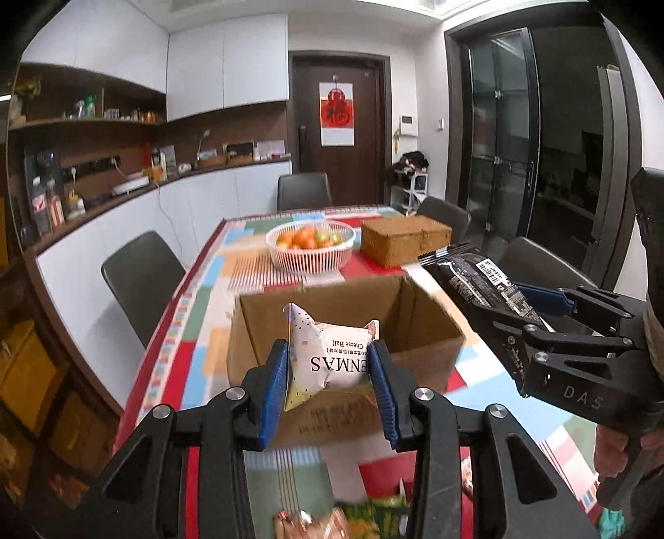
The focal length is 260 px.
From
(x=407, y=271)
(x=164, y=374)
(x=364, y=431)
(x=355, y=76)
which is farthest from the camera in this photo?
(x=355, y=76)

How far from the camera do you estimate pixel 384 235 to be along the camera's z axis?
64.9 cm

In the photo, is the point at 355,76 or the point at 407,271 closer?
the point at 407,271

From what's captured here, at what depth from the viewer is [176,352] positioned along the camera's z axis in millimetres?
412

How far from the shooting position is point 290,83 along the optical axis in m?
1.62

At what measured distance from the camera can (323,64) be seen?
1.81m

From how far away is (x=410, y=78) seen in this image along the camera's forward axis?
6.027ft

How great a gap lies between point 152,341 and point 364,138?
2.54m

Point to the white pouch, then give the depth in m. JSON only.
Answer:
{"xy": [332, 361], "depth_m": 0.110}

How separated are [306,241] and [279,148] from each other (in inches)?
68.47

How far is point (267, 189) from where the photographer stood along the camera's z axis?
1.94 meters

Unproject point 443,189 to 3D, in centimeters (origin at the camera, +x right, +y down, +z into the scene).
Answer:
(98.2, -79.3, 193.5)

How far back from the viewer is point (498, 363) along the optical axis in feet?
1.20

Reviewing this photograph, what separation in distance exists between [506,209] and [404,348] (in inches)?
63.64

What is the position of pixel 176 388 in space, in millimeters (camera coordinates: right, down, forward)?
(-252, 176, 341)

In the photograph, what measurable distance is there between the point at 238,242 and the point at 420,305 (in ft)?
2.51

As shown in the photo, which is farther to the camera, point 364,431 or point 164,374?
point 164,374

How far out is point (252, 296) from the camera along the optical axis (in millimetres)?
312
